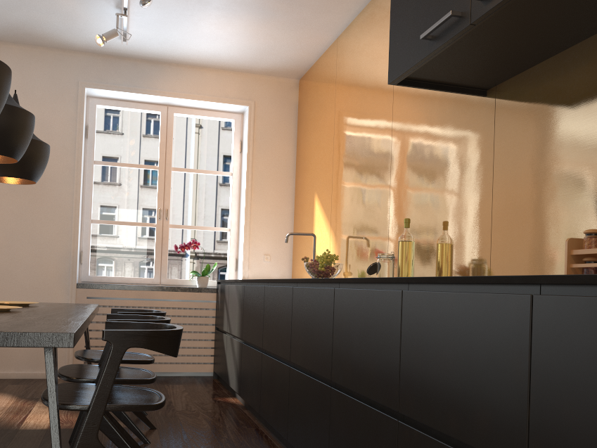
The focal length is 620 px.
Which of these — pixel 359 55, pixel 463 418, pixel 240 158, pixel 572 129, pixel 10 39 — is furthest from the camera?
pixel 240 158

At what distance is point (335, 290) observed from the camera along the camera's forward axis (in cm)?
252

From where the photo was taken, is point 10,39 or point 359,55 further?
point 10,39

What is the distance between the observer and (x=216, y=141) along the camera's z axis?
5448 centimetres

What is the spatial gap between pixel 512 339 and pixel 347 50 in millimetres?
3677

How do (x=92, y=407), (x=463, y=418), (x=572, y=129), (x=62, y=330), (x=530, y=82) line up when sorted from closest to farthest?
(x=463, y=418) < (x=62, y=330) < (x=92, y=407) < (x=572, y=129) < (x=530, y=82)

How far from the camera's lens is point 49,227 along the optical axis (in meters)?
5.23

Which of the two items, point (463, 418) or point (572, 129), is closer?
point (463, 418)

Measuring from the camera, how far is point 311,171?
17.6 feet

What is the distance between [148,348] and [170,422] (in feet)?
5.42

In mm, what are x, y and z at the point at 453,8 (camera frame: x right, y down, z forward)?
(536, -743, 2238)

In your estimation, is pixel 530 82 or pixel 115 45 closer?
pixel 530 82

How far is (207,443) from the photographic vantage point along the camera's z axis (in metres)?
3.21

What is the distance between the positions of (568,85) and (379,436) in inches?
56.6

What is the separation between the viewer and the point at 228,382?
4.70 m

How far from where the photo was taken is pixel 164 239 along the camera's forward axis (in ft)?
18.7

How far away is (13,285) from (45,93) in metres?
1.64

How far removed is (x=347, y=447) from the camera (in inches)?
89.6

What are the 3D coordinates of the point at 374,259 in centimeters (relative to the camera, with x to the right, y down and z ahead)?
(48, 22, 394)

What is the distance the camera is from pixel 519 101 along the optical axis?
2.62 meters

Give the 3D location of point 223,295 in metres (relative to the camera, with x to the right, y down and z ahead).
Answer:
(-0.63, 0.60, 5.18)

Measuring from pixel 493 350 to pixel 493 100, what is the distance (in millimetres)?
1646

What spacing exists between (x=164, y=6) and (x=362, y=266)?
2.31 m
